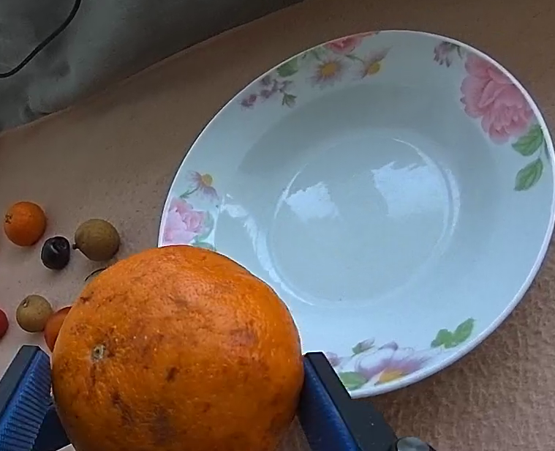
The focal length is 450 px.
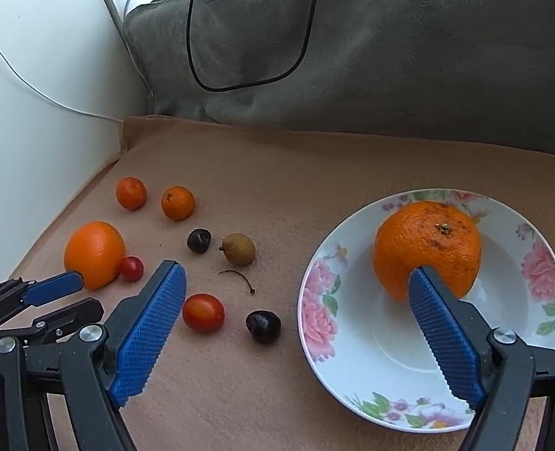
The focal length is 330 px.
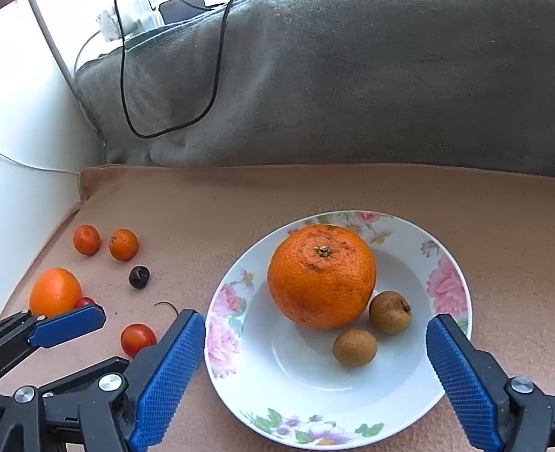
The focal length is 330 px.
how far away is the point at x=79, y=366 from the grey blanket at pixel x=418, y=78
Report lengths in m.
0.409 m
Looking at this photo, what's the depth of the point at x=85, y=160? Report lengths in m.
0.511 m
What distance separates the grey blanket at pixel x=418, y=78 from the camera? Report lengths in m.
0.220 m
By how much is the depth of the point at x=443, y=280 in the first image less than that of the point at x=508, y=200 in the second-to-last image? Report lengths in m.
0.066 m
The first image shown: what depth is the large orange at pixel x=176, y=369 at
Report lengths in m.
0.093 m
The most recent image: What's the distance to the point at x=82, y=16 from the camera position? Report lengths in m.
0.420 m
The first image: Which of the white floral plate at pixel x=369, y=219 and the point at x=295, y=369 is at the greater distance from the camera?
the white floral plate at pixel x=369, y=219
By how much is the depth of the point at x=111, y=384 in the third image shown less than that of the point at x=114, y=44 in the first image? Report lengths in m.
0.243 m
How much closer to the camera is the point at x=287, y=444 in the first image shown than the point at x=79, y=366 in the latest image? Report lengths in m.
0.112 m
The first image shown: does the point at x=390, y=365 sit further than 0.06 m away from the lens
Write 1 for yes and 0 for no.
1
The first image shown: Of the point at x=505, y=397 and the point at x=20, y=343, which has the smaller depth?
the point at x=505, y=397
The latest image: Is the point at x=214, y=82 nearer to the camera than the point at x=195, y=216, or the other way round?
the point at x=214, y=82
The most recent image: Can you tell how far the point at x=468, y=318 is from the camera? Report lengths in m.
0.164 m
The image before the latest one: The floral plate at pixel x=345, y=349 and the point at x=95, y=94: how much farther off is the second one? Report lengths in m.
0.232 m
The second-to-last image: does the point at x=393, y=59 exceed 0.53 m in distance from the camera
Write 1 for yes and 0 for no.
0
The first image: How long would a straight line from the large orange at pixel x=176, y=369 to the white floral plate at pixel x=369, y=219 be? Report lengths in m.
0.128 m
